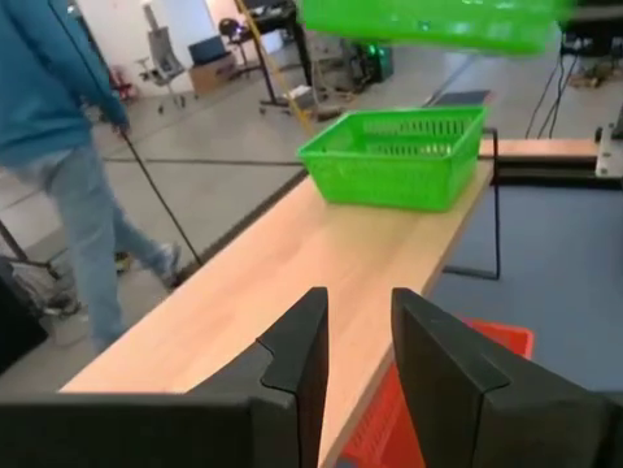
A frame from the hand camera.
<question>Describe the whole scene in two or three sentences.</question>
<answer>A dark two-fingered gripper points over a light wooden surface with a green plastic basket on it, while another bright green object looms blurred at the top and a red-orange slotted container sits lower down. On the left, a person in a teal top and light blue jeans stands on a grey floor. Office chairs, a cardboard box and cables are visible in the background.</answer>
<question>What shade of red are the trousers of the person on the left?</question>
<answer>They aren't red; they're light blue jeans.</answer>
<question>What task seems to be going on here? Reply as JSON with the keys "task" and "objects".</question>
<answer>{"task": "apparently handling or sorting items around plastic baskets with a gripper", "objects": ["green basket", "red-orange container", "wooden surface"]}</answer>
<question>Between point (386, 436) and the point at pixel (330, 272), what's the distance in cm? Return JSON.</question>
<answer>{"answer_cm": 15}</answer>
